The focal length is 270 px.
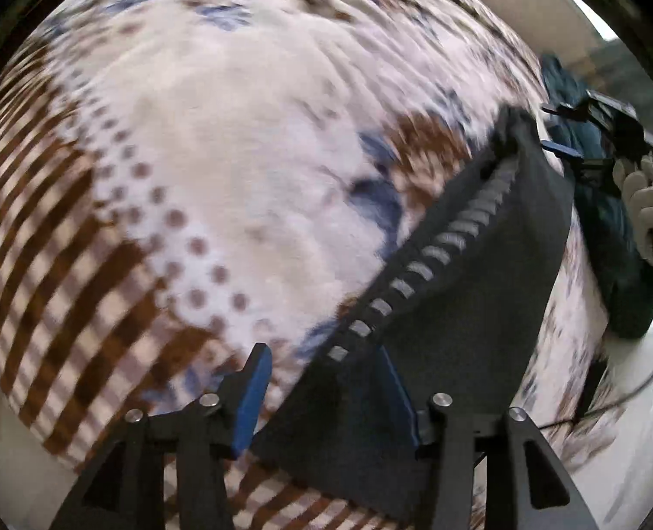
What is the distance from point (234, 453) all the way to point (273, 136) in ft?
0.599

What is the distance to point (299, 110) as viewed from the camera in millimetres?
179

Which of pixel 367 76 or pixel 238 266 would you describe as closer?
pixel 238 266

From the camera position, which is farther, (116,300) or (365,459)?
(365,459)

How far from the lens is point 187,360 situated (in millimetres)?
131

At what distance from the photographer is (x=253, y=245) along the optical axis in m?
0.158

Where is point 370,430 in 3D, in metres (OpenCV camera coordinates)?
(0.031, 0.117, 0.159)

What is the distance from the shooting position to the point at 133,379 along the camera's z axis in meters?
0.114

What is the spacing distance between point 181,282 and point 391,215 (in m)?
0.156

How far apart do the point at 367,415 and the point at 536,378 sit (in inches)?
12.48

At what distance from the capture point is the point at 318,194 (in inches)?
7.03

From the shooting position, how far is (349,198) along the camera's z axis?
18.7cm

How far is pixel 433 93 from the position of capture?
9.70 inches

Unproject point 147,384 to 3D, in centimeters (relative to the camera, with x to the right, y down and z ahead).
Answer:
(-10.6, 6.9, 11.8)

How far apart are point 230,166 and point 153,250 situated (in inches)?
2.82

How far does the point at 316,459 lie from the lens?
0.148 m

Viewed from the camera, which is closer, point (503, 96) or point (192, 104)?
point (192, 104)
